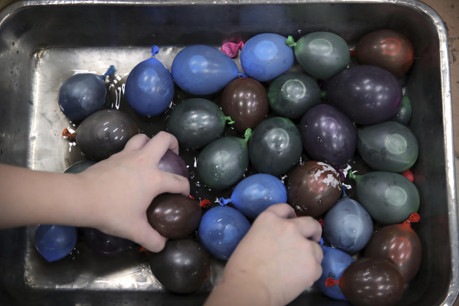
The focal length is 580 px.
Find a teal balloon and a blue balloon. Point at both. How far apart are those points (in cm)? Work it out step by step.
Teal balloon: pixel (387, 196), depth: about 55.6 cm
Blue balloon: pixel (149, 86), depth: about 57.0 cm
Difference across the image: about 25.5 cm
Depth difference = 57.0 - 55.6 = 1.4 cm
Total distance = sqrt(difference across the image^2 + depth difference^2) = sqrt(25.5^2 + 1.4^2) = 25.5 cm
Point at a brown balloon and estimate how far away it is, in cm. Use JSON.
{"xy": [397, 248], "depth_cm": 54.1}
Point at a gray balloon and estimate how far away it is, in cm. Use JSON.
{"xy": [387, 147], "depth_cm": 56.4}
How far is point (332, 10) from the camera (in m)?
0.590
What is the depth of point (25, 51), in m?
0.623
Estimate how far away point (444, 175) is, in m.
0.551
